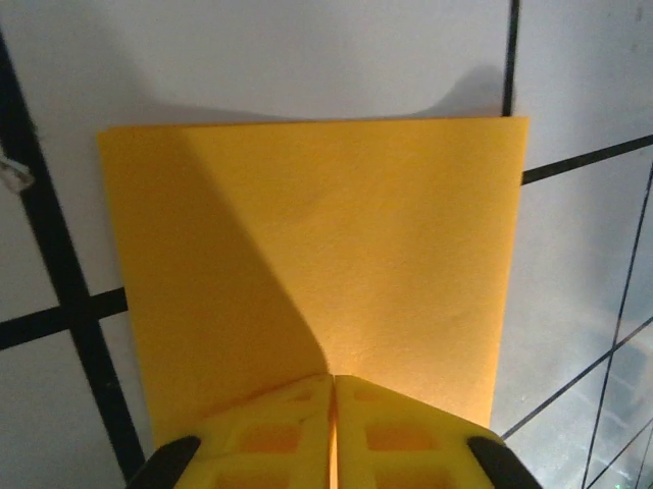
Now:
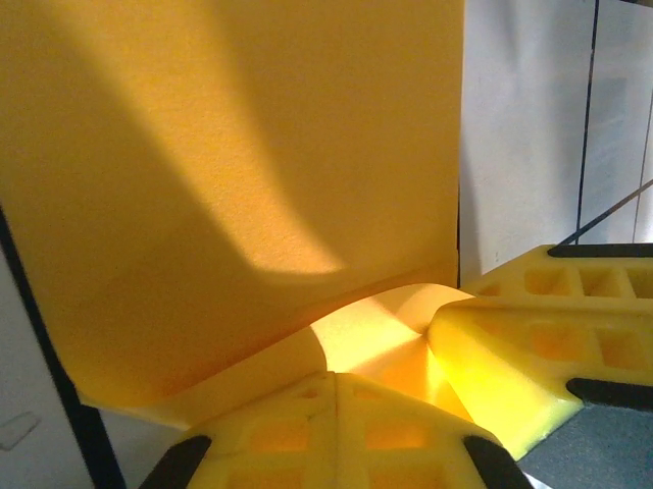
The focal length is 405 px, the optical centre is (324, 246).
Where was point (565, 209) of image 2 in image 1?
[601, 334]
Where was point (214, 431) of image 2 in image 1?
on the gripper
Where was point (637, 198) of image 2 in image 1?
out of view
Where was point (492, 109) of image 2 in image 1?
[529, 287]
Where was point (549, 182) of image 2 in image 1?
[584, 320]
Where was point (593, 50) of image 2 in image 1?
[648, 190]
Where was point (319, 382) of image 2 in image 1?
on the gripper
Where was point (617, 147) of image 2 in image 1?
out of view
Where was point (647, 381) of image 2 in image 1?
out of view
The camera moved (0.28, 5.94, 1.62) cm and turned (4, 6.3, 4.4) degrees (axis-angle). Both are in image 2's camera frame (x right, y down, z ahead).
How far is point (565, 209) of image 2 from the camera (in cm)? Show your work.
Match in image 1: (601, 334)
Lens distortion: small
Corrected for the turn = (601, 334) rotated by (-4, -6.3, -4.4) degrees = (550, 338)
Disparity in y = 338 − 209 = 129 px
Pixels from centre = 338 − 246 = 92 px
Depth = (focal length × move down − pixels from centre × move ahead) / disparity = (405 × 5.94 − 92 × 1.62) / 129 = (2405.7 − 149.04) / 129 = 2256.66 / 129 = 17.5 cm
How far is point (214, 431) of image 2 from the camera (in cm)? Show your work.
Match in image 1: it moves with the camera, so can't triangulate
Depth ≈ 6.6 cm
